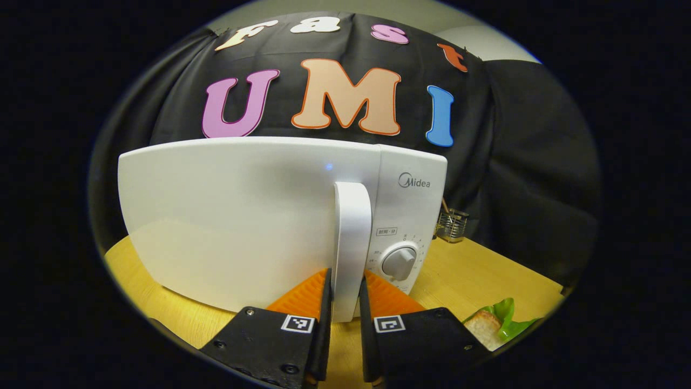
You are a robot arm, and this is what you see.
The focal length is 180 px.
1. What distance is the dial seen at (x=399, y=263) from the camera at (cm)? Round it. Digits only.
14
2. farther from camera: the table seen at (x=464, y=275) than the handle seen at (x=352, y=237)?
Yes.
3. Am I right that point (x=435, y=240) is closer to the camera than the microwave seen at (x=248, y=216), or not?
No.
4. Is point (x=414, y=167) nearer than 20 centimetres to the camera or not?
Yes.
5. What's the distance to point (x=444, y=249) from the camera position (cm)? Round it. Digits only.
41
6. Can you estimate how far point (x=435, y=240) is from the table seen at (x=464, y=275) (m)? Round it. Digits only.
0.21
